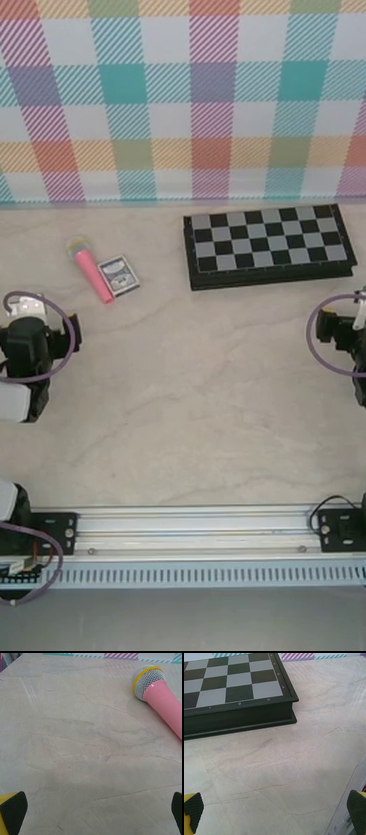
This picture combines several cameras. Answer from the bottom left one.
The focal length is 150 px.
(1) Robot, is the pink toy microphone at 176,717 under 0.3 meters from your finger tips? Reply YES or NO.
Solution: YES
